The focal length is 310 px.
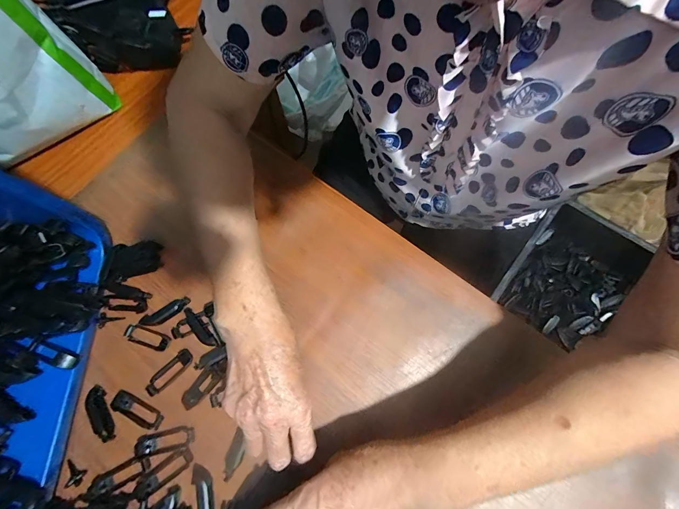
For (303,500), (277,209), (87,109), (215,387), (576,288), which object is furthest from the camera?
(576,288)

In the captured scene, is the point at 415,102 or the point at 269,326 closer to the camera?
the point at 269,326

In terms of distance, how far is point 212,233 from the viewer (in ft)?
0.878

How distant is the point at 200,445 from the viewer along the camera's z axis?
31.2cm

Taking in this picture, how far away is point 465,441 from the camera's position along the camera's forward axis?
0.224 metres

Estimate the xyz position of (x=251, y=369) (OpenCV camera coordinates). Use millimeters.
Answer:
(-73, 95, 252)

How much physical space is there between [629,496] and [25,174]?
0.811m

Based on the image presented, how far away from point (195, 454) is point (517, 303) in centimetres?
70.1

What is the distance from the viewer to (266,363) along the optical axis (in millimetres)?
252

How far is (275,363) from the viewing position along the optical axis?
25.5cm

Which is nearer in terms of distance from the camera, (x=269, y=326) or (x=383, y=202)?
(x=269, y=326)

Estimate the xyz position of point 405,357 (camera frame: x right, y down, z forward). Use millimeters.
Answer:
(72, 113, 331)

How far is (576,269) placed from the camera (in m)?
0.742

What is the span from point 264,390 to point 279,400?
0.049 feet

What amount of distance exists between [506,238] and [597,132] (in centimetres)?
28.7

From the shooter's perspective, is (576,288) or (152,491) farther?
(576,288)

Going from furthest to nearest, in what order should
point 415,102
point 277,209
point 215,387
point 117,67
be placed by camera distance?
1. point 117,67
2. point 277,209
3. point 215,387
4. point 415,102

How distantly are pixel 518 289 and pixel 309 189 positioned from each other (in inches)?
23.55

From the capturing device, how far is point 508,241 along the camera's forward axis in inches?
19.16

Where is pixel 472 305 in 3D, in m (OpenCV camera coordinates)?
(0.150, 0.057, 0.342)

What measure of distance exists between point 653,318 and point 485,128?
0.181 meters

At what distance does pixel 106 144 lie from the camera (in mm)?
446

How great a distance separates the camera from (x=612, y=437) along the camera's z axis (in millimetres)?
192
